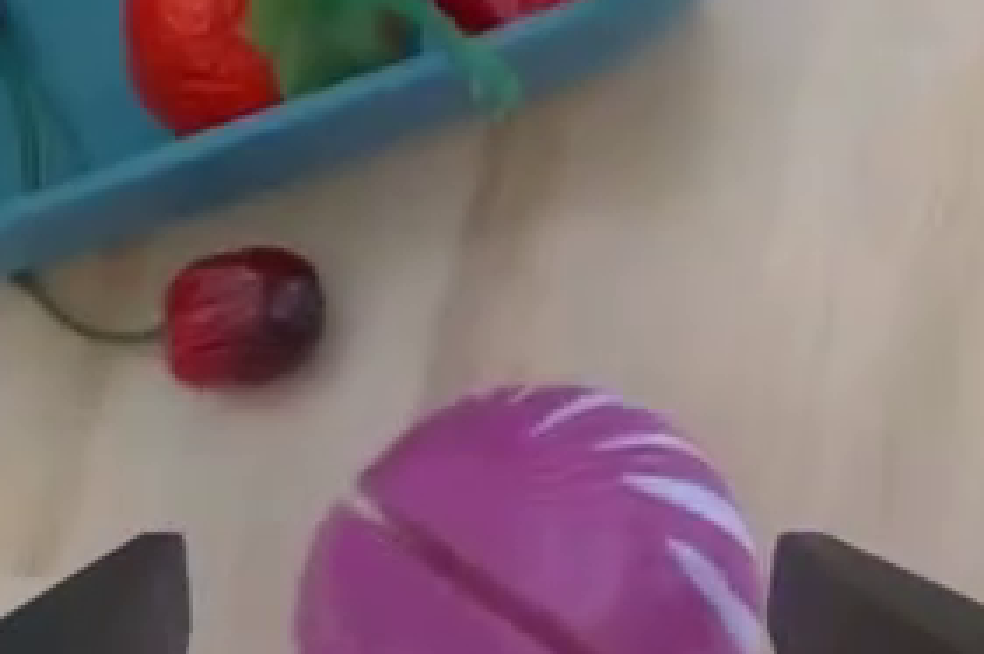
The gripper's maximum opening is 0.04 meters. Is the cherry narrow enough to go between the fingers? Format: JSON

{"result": true}

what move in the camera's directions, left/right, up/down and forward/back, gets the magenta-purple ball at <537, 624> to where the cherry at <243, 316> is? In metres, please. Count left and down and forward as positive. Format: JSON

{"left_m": 0.034, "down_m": -0.033, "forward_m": 0.039}

